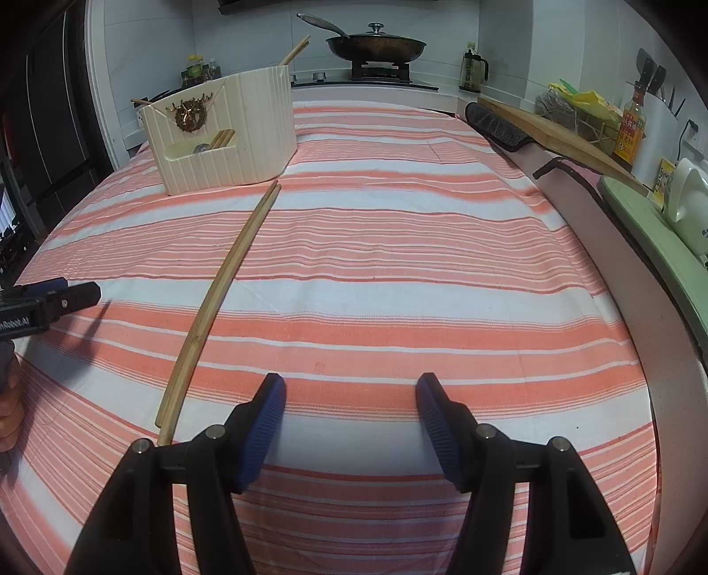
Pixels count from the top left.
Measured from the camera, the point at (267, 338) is 13.9 centimeters away.
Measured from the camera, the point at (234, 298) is 15.6 centimeters away.
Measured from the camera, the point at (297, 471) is 9.7 centimeters away.
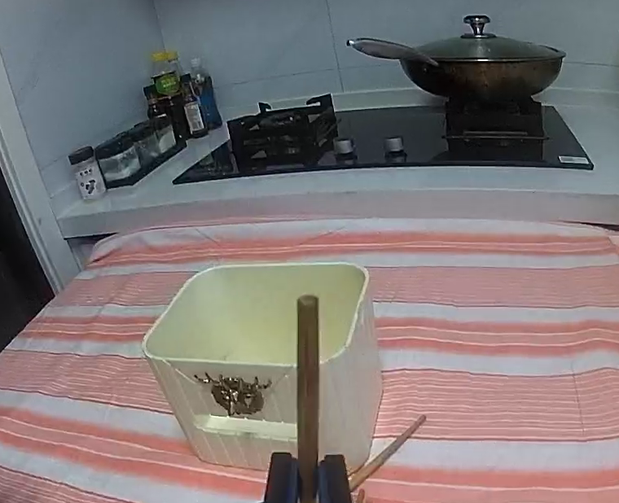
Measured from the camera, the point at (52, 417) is 48.4 centimeters away.
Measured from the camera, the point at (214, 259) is 73.6 centimeters away.
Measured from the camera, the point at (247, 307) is 45.8 centimeters away.
